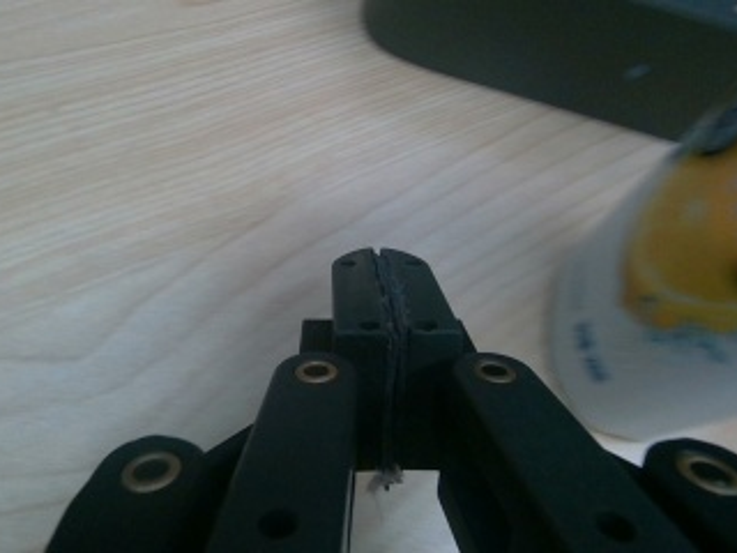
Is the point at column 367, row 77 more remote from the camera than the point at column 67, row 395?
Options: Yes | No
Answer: Yes
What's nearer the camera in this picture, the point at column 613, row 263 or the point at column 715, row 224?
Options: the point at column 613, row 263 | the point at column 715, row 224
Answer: the point at column 715, row 224
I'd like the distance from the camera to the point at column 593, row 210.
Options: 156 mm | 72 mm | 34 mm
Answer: 156 mm
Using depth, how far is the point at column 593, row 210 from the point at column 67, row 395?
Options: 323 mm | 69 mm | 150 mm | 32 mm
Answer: 150 mm
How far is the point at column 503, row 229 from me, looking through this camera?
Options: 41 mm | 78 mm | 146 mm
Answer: 146 mm
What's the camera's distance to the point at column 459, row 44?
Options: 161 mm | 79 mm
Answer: 161 mm
